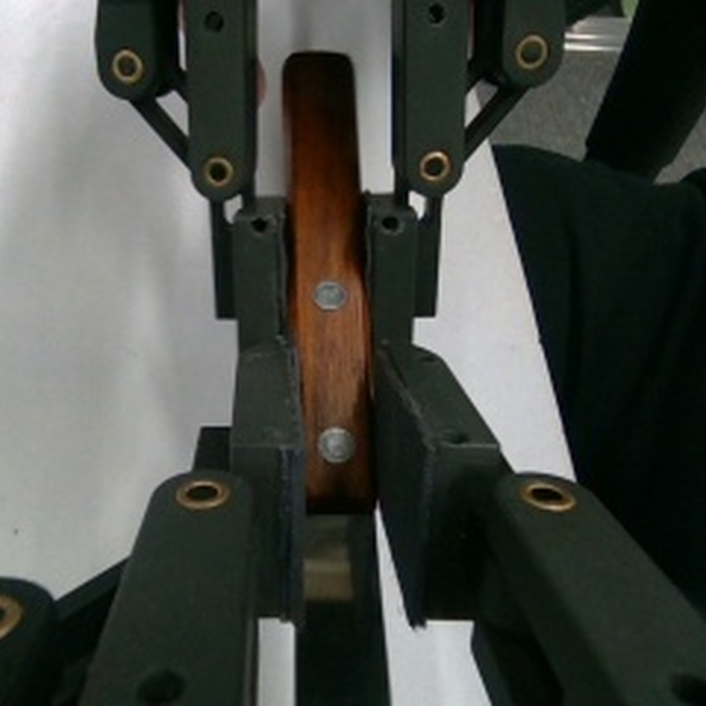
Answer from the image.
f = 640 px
the riveted brown wooden handle at pixel (327, 345) real width (centimetres): 1
the riveted brown wooden handle at pixel (327, 345) z-depth (centimetres): 10
